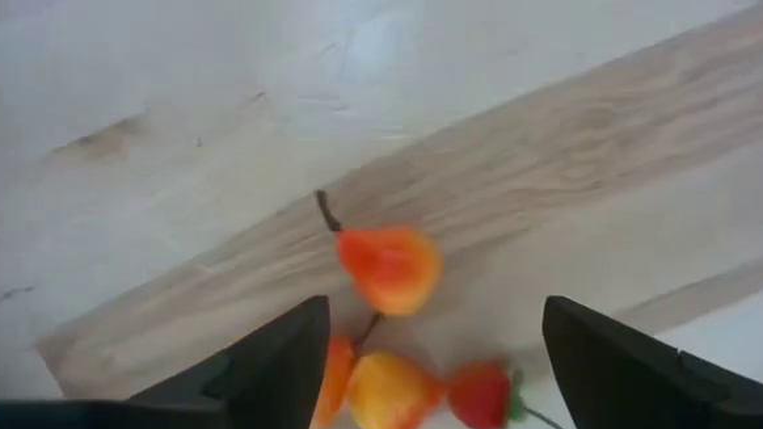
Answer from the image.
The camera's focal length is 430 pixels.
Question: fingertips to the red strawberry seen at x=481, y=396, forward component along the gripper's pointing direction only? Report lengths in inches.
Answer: Looks like 1 inch.

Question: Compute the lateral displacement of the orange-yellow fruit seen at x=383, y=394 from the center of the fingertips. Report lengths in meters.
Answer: My estimate is 0.02 meters left.

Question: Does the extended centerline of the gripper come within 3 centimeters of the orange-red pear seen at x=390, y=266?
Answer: yes

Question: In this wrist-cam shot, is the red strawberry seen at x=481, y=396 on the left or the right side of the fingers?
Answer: Right for the red strawberry seen at x=481, y=396.

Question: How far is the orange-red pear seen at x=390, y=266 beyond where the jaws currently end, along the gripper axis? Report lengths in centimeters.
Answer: Estimated 3 centimeters.

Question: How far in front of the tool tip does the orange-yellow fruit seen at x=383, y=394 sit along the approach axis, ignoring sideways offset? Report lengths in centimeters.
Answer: Approx. 2 centimeters.

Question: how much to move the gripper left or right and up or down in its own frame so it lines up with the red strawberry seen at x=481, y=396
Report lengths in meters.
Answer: It's 0.02 meters right and 0.05 meters down.

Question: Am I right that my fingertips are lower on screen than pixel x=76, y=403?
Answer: No.

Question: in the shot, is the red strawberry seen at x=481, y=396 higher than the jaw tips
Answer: No.

